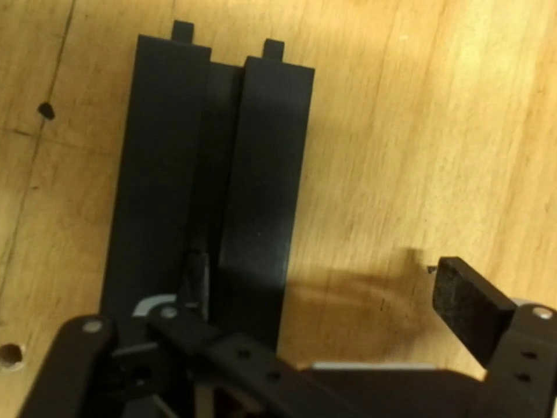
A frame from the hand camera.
> Please report the distance between the lens and the grooved black bar at 161,146.
roughly 146 millimetres
> How far is the grooved black bar at 161,146 located from the point at 339,193?
roughly 73 millimetres
> Is the point at 240,352 nearer to the point the photo was taken from than the point at 64,191? (yes/no)
yes
> how far is the point at 64,191 from the point at 240,352 in real life
roughly 100 millimetres
> does the point at 556,97 sit further than 80 millimetres away from the lens
(yes/no)
yes
> Can you tell how far the point at 326,154 is from the camera?
roughly 173 millimetres
> Estimate depth: the point at 339,193.
roughly 174 millimetres
> In terms of depth, which comes first from the camera: the point at 409,105 or the point at 15,285?
the point at 15,285
